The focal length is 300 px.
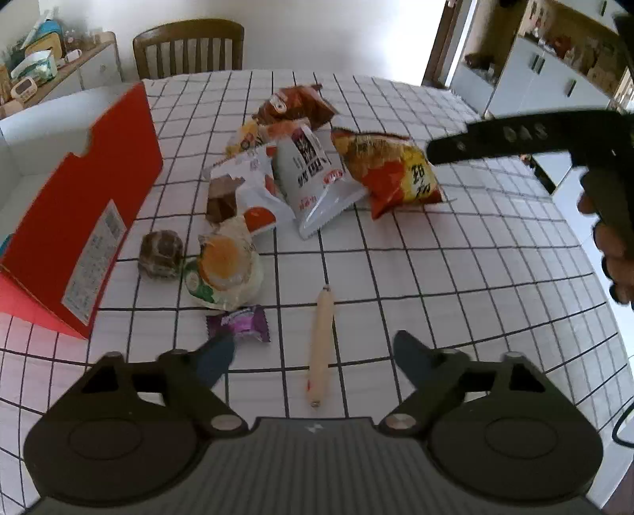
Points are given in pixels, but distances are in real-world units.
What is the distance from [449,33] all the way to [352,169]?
120.29 inches

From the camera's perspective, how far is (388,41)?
0.90m

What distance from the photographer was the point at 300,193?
24.7cm

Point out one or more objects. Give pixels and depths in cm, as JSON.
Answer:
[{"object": "round dark-brown wrapped cake", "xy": [160, 253], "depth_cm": 19.4}, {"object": "slim beige sausage stick", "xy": [321, 344], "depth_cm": 19.4}, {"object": "white-and-grey packet", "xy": [312, 174], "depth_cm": 24.1}, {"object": "small purple candy wrapper", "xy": [240, 322], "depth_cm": 18.9}, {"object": "brown foil bag", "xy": [295, 104], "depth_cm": 28.2}, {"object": "black grid", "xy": [455, 277], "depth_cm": 24.1}]

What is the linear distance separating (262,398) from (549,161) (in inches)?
89.13

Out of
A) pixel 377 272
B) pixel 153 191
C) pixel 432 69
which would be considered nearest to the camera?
pixel 377 272

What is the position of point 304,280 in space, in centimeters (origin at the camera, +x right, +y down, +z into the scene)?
(-0.7, 1.2, 22.3)

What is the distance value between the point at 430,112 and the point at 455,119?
0.05 m

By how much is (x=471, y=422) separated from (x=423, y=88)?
0.62 meters

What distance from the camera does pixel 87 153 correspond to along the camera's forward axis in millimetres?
151

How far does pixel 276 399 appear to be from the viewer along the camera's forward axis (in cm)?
17.2

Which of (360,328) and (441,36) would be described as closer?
(360,328)

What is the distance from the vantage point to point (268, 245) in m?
0.24

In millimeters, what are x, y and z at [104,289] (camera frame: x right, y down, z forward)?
(-169, 20, 195)

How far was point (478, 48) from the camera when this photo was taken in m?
1.97

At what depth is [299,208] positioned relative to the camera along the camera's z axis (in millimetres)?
246

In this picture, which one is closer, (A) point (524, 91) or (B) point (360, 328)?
(B) point (360, 328)

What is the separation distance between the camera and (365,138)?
237 millimetres
